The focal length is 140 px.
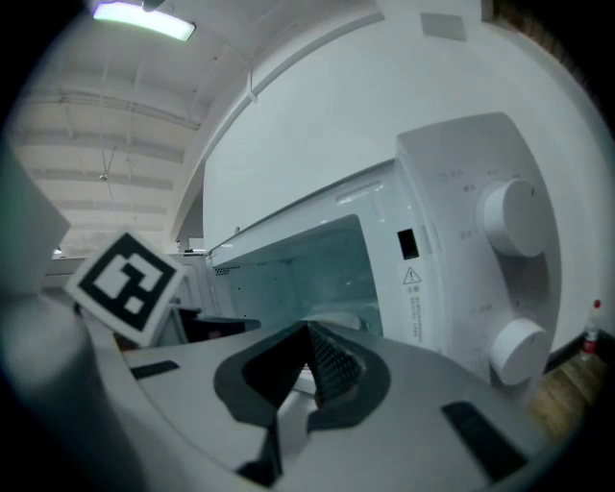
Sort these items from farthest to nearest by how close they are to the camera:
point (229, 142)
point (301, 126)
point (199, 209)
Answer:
point (199, 209)
point (229, 142)
point (301, 126)

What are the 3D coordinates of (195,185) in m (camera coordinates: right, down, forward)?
(-1.747, -0.940, 1.796)

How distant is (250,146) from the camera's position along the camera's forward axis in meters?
0.838

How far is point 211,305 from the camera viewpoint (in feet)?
0.743

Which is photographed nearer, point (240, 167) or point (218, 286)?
point (218, 286)

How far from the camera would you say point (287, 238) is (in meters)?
0.167

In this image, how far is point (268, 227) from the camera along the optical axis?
175mm

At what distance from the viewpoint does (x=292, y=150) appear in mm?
615

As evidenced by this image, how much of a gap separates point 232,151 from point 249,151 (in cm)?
32.9

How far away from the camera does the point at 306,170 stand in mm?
565

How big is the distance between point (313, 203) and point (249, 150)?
1.013 metres

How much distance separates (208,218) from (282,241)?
1403 millimetres

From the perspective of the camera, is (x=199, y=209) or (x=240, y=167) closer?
(x=240, y=167)

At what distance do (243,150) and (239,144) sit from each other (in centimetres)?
12.6

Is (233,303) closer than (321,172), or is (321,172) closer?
(233,303)

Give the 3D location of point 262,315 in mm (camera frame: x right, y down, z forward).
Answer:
(-108, 160, 311)

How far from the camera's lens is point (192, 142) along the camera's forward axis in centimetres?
199.7

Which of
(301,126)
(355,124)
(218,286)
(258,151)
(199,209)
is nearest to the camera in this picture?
(218,286)

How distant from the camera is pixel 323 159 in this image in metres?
0.518

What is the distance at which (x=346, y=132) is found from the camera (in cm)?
46.3

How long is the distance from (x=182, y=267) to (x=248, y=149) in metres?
0.983

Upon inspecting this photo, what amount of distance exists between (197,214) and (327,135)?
3.151 metres

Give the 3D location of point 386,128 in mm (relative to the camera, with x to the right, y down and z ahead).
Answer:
(266, -407, 378)
